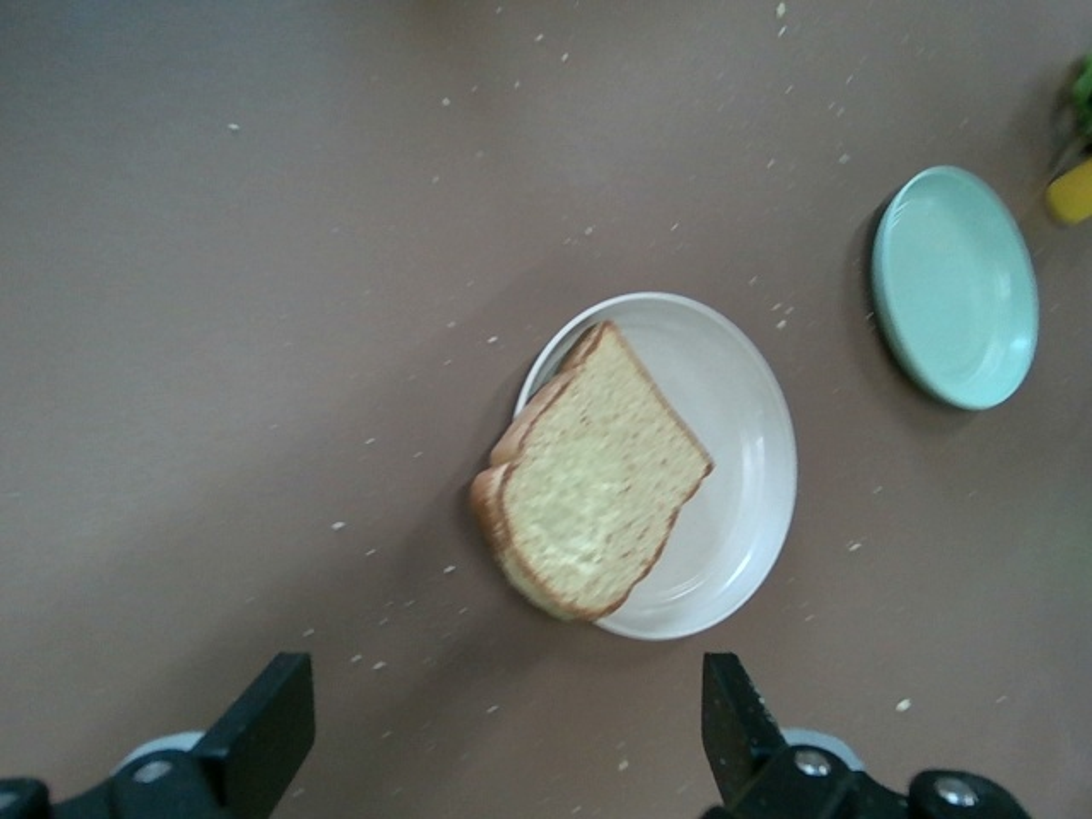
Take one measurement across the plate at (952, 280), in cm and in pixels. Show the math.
True span ≈ 19.6 cm
Opposite edges: (954, 168), (954, 405)
Apparent span = 405 - 168 = 237 px
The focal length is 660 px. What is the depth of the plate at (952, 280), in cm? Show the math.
Depth = focal length · true span / apparent span = 660 · 19.6 / 237 = 54.6 cm
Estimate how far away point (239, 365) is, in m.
0.31
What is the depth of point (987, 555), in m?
0.54
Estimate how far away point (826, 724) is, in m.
0.45
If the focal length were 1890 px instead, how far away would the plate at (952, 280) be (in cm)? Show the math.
Depth = focal length · true span / apparent span = 1890 · 19.6 / 237 = 156.3 cm
